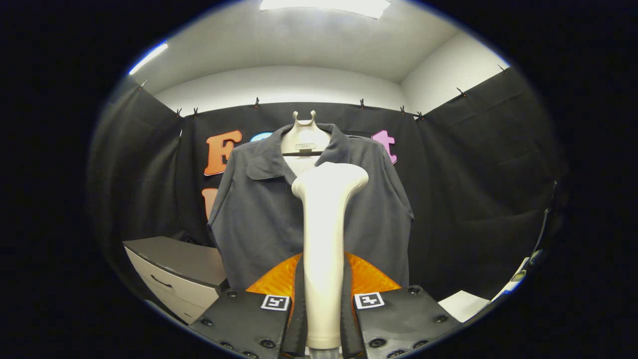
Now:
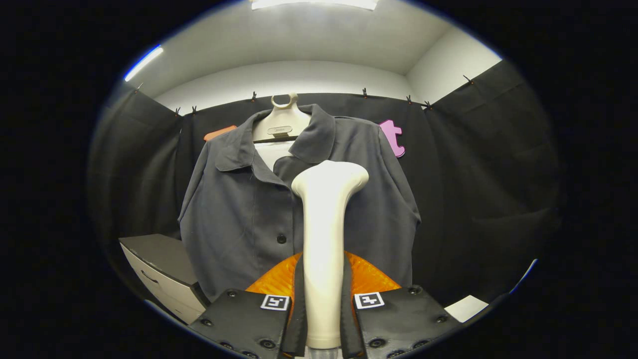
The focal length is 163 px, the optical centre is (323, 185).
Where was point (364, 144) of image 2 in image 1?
[372, 161]
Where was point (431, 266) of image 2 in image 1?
[422, 264]
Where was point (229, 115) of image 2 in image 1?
[231, 119]
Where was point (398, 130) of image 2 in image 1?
[392, 140]
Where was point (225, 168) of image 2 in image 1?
[258, 177]
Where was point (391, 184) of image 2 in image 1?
[392, 193]
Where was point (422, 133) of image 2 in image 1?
[414, 142]
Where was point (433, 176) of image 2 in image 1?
[423, 182]
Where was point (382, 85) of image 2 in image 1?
[378, 95]
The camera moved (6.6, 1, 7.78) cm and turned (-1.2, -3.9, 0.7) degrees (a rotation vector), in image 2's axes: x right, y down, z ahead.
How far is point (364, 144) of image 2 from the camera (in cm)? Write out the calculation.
In image 1: (372, 161)
Lens distortion: too large to triangulate
Depth ≈ 28.2 cm
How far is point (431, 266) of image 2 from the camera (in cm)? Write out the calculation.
In image 1: (422, 264)
Lens distortion: too large to triangulate
Depth ≈ 74.6 cm
